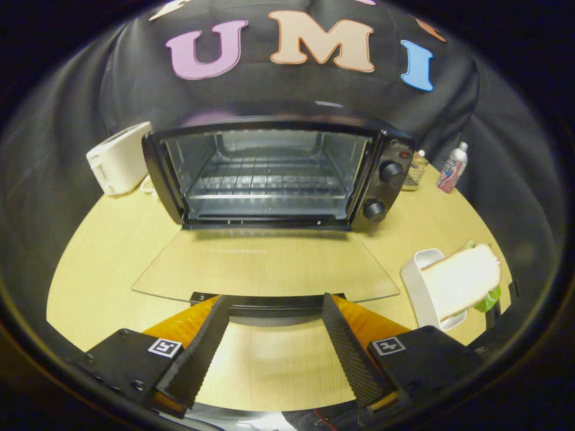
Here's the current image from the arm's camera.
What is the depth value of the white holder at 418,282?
8.6 inches.

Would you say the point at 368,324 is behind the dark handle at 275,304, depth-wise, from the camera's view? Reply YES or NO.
NO.

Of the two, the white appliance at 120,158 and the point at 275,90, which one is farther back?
The point at 275,90.

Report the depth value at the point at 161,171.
8.3 inches.

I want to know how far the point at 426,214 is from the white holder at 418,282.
10.1 inches.

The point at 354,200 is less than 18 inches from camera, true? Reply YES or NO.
YES.

